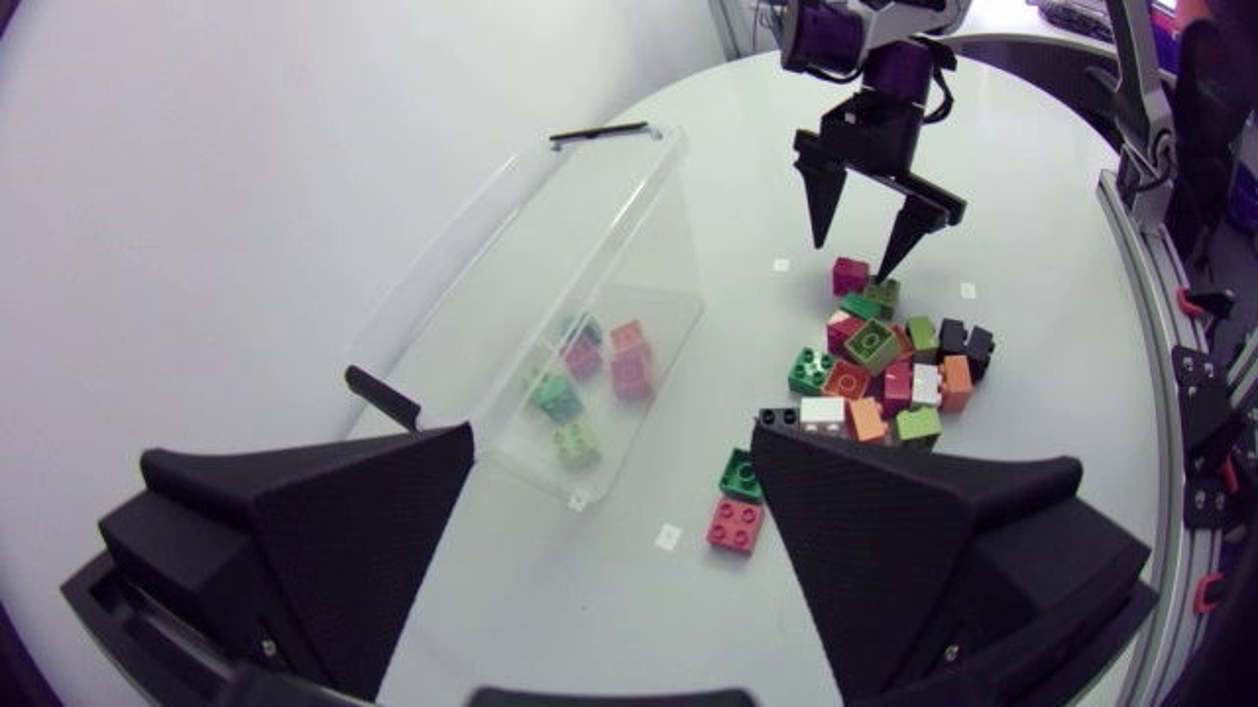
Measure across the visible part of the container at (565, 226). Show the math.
Physical size ≈ 23.3 cm
Opposite edges: (455, 218), (676, 358)
Apparent size = √((676 − 455)² + (358 − 218)²) = 262 px
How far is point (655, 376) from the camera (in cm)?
37.4
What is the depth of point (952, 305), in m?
0.314
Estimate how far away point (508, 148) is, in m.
0.713
